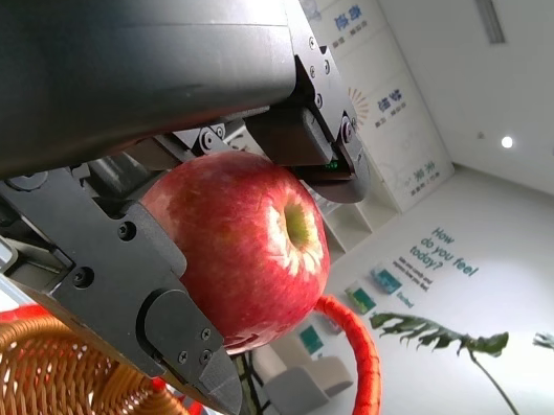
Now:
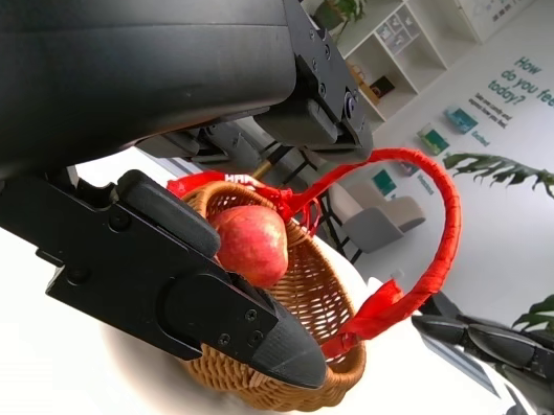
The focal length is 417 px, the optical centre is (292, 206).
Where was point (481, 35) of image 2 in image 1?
[401, 206]
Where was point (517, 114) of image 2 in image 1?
[437, 279]
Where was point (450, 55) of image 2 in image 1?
[375, 221]
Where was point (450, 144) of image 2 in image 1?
[377, 304]
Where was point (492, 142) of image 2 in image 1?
[416, 304]
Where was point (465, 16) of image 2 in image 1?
[387, 188]
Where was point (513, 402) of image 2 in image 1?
out of view
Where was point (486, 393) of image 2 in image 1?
out of view
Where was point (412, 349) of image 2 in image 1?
out of view
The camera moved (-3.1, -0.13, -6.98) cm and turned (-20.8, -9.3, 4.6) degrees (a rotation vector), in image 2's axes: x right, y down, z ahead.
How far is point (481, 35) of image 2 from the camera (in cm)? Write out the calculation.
Same point in image 1: (401, 206)
Lens distortion: small
Corrected for the turn = (401, 206) rotated by (20.8, 9.3, -4.6) degrees = (483, 29)
Parallax in y = 29 - 35 = -6 px, too small to triangulate
Estimated depth ≈ 368.4 cm
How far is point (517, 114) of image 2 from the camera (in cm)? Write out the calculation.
Same point in image 1: (437, 279)
Lens distortion: small
Corrected for the turn = (437, 279) rotated by (20.8, 9.3, -4.6) degrees = (520, 110)
Parallax in y = 110 - 114 = -4 px, too small to triangulate
Estimated depth ≈ 309.8 cm
